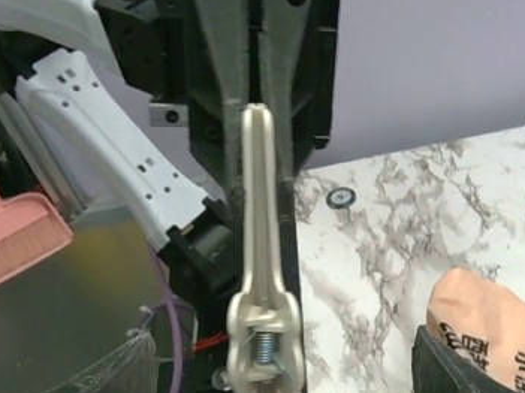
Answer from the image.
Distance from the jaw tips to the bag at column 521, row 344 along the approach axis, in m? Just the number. 0.149
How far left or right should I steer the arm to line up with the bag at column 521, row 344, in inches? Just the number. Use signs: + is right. 6.3
